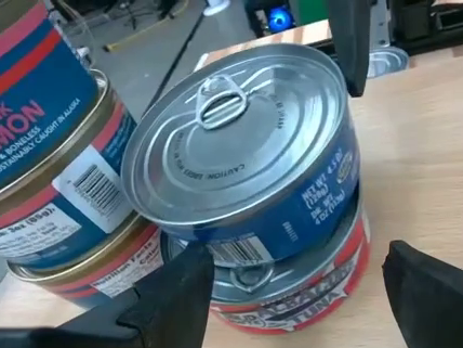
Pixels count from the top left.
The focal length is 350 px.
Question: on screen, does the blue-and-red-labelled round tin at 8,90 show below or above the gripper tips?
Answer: The blue-and-red-labelled round tin at 8,90 appears above the gripper tips in the image.

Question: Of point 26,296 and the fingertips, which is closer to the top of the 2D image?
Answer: The fingertips are closer to the top edge than point 26,296.

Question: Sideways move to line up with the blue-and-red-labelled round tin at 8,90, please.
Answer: Maybe 84 millimeters left.

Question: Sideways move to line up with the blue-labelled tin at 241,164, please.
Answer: Maybe 16 millimeters left.

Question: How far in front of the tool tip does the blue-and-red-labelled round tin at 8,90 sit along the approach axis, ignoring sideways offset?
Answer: The blue-and-red-labelled round tin at 8,90 is 7 millimeters ahead.

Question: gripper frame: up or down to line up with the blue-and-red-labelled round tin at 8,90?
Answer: Move up.

